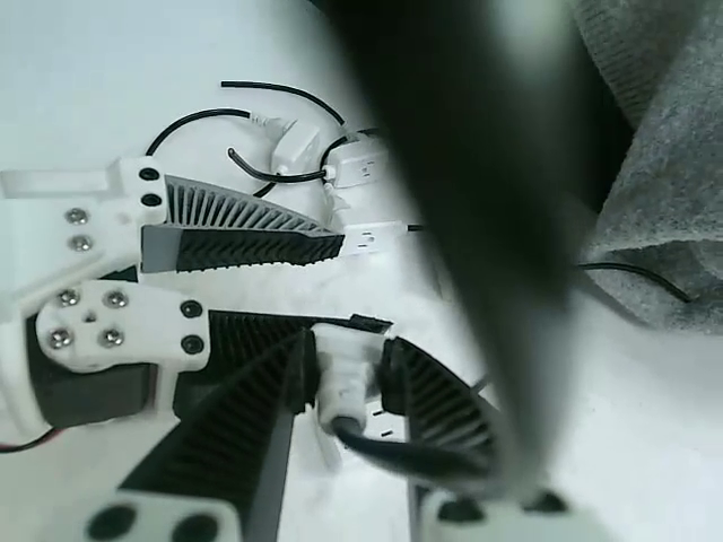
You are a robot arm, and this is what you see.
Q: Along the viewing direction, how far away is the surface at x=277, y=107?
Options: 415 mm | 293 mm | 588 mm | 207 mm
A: 415 mm
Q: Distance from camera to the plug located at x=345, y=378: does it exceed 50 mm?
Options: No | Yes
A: Yes
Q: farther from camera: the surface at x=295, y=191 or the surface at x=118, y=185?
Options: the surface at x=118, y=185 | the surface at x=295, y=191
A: the surface at x=295, y=191
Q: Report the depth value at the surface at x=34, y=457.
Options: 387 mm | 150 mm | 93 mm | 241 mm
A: 241 mm
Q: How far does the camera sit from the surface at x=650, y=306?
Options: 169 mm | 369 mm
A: 369 mm
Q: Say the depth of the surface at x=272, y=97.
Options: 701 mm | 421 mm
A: 421 mm
